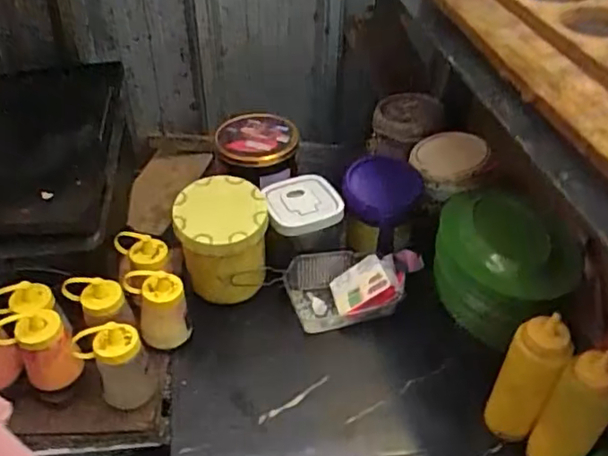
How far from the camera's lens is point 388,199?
0.942 metres

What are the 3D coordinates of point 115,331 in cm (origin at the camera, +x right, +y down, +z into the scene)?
(-24.4, 13.4, 73.2)

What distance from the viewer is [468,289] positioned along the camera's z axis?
0.862 meters

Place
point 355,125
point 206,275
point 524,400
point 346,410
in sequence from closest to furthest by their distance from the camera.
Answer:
point 524,400 < point 346,410 < point 206,275 < point 355,125

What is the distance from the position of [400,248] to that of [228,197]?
291 millimetres

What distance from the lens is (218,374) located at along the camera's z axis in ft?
2.636

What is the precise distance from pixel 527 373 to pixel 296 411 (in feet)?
0.954

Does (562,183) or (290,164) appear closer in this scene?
(562,183)

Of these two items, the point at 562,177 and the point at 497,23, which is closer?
the point at 562,177

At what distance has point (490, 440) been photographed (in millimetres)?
771

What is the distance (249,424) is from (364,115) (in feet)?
2.752

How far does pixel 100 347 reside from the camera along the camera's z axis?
0.714m

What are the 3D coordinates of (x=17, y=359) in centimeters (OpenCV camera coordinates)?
(-38.5, 17.7, 74.7)

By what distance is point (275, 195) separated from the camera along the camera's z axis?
3.091ft

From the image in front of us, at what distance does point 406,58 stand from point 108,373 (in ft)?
2.619

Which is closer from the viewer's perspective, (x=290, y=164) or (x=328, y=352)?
(x=328, y=352)

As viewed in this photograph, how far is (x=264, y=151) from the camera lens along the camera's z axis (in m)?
0.978

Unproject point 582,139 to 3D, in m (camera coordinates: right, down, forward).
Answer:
(0.259, -0.083, 0.566)

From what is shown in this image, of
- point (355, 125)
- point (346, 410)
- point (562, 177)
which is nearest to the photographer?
point (562, 177)

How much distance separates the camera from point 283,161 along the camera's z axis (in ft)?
3.186

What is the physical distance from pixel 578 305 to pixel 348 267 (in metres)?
0.320

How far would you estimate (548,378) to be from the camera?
0.660 m

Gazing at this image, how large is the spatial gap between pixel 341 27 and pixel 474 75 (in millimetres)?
516
